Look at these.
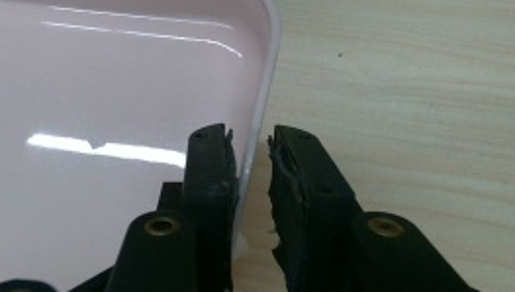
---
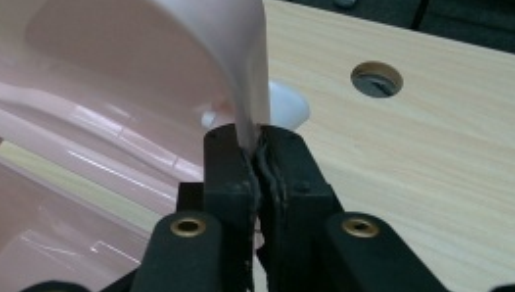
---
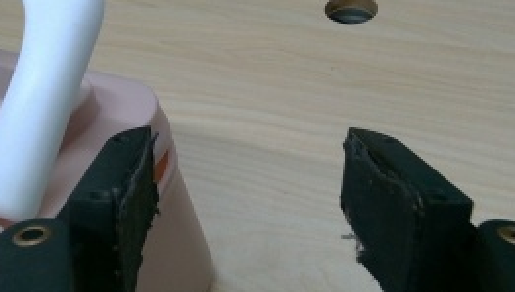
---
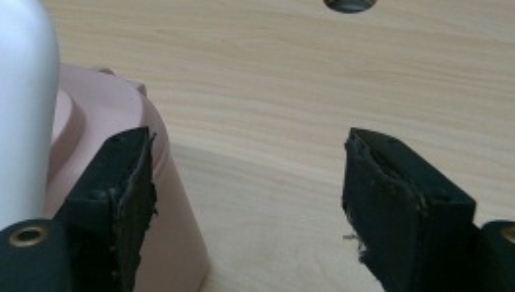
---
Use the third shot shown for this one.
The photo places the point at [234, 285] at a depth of 0.27 m.
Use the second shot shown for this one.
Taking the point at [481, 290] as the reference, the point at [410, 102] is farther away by 0.10 m.
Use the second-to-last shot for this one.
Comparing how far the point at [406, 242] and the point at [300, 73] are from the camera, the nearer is the point at [406, 242].
